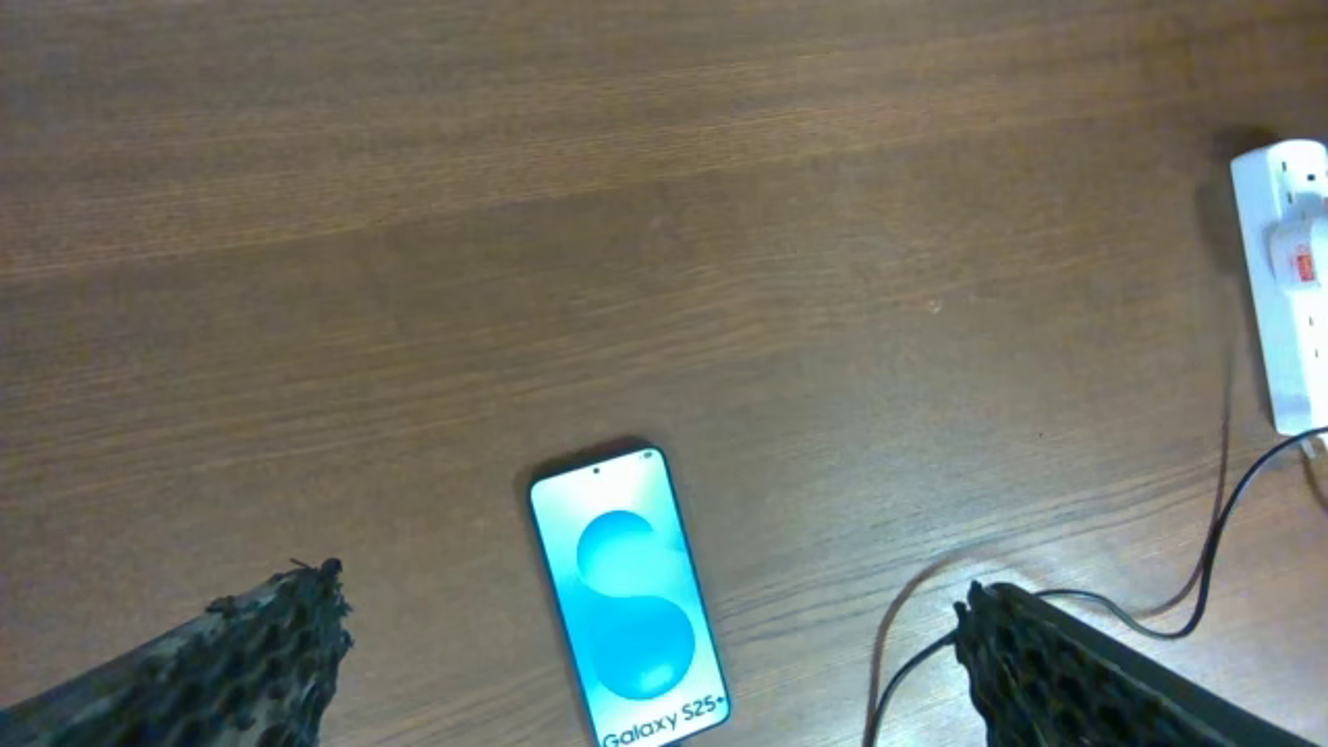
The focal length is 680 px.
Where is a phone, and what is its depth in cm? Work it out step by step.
Pixel: (602, 505)
Endpoints: (563, 621), (698, 584)
Apparent span = √((698 − 563)² + (621 − 584)²) = 140 px
True span ≈ 7.3 cm
Distance from the camera = focal length × true span ÷ apparent span = 680 × 7.3 ÷ 140 = 35.5 cm
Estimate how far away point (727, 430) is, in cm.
37.8
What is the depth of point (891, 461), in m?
0.404
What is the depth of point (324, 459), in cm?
32.5
